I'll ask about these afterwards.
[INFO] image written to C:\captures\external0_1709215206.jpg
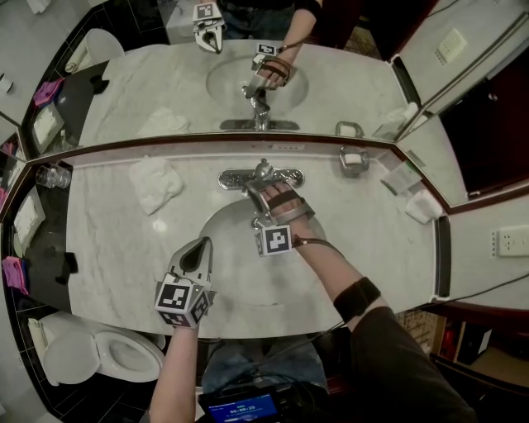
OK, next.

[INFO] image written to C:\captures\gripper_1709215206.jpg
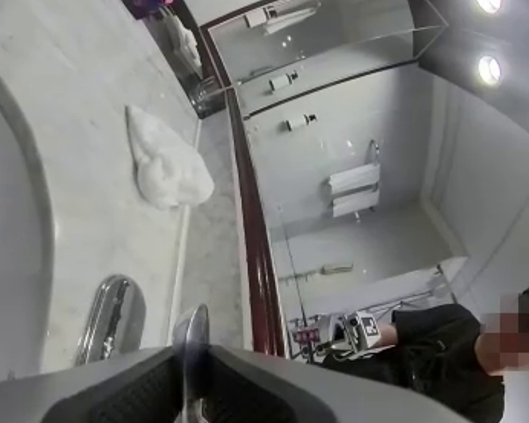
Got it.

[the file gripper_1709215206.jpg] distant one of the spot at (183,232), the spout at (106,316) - The spot at (183,232).
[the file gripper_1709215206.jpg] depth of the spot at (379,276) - 1641 millimeters.
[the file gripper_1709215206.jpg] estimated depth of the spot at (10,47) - 102 millimeters.
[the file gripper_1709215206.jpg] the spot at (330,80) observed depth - 1219 millimeters.
